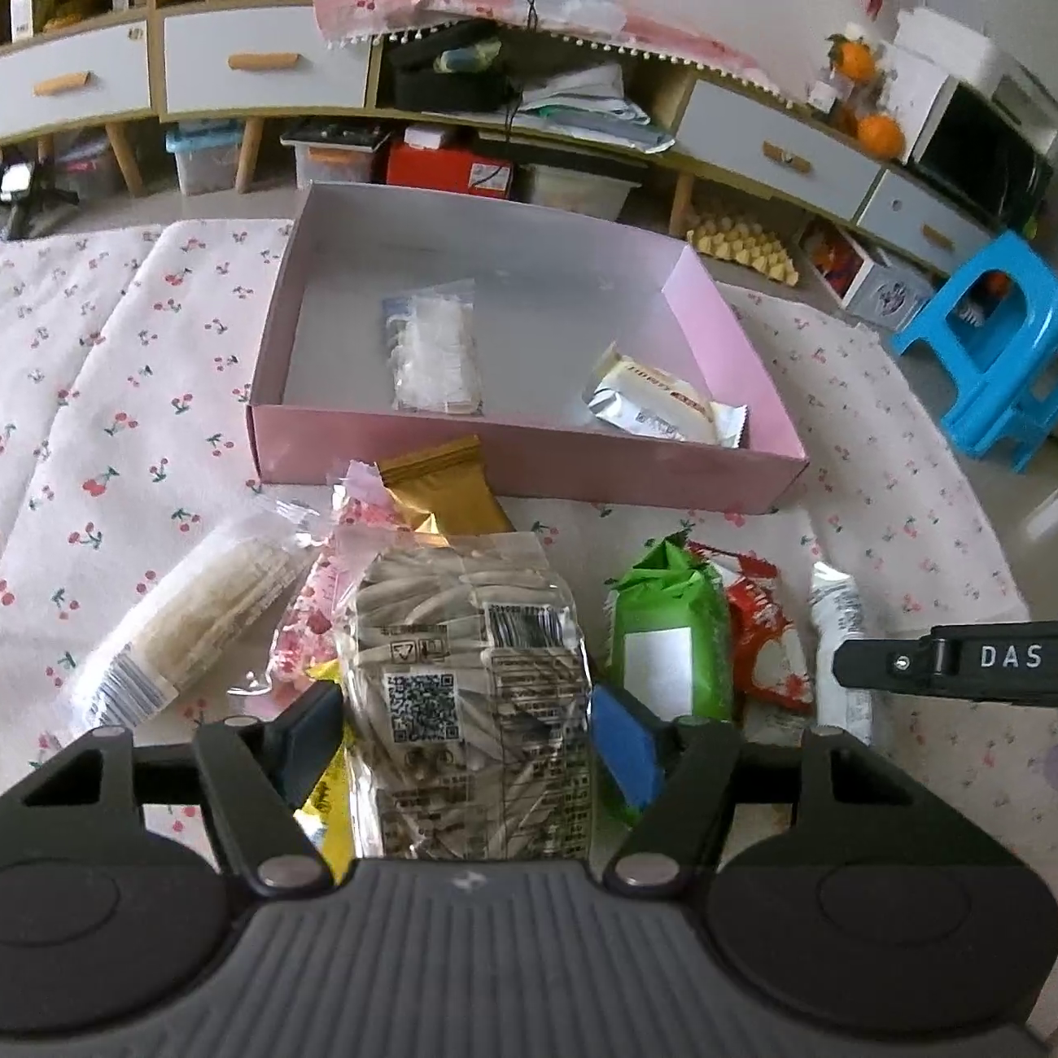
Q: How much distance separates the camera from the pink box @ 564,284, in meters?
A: 0.363
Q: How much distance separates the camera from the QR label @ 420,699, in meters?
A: 0.139
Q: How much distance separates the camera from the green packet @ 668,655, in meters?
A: 0.183
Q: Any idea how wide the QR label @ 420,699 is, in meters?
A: 0.016
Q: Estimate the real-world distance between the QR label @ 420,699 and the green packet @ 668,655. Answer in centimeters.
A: 8.7
